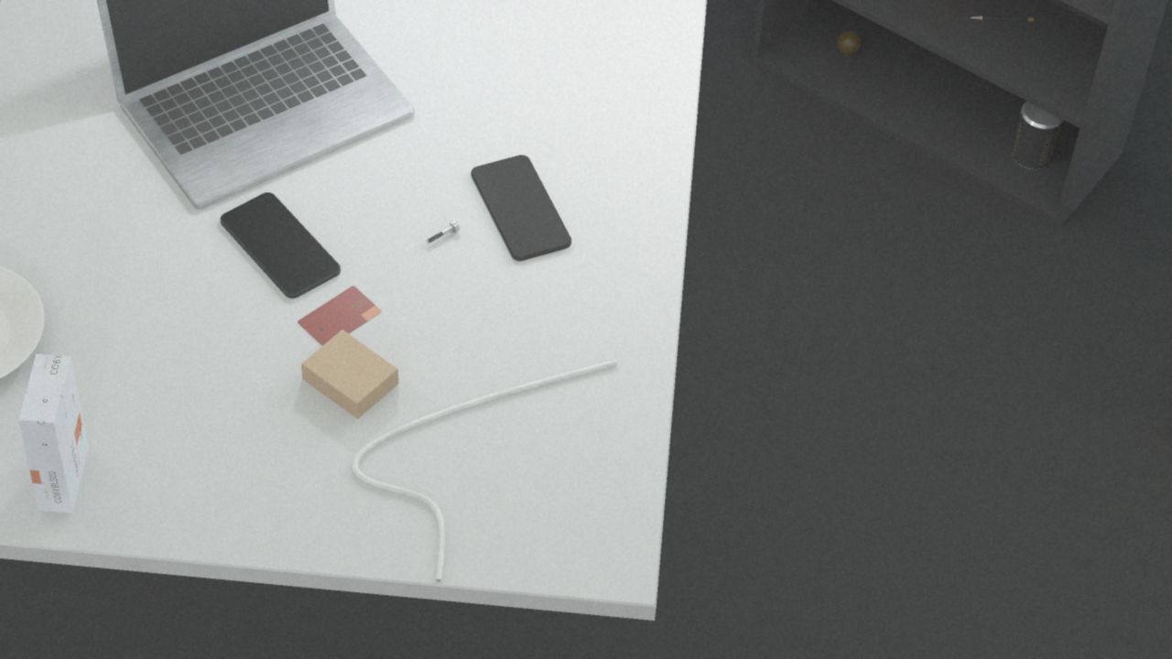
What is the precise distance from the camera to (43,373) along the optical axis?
8.711ft

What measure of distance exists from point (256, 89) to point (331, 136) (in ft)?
0.41

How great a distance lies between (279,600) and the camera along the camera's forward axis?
12.263 ft

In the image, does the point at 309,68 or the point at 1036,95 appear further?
the point at 1036,95

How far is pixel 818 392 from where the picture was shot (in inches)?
158.56

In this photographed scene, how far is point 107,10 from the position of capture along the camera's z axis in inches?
119.17

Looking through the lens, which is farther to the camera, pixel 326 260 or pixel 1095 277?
pixel 1095 277

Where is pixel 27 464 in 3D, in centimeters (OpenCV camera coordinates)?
(-62.1, 15.0, 278.2)

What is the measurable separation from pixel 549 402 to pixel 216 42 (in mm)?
679

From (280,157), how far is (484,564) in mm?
642

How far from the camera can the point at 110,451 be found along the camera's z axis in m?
2.80

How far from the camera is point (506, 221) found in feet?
9.93

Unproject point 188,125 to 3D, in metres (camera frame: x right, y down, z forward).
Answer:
(-0.493, -0.252, 3.101)

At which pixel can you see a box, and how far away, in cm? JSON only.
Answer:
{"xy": [350, 373], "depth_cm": 284.3}

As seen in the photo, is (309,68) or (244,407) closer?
(244,407)

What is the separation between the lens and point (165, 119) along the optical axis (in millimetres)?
3106

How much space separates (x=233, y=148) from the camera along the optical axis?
10.107 ft

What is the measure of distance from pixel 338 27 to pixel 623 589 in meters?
0.92
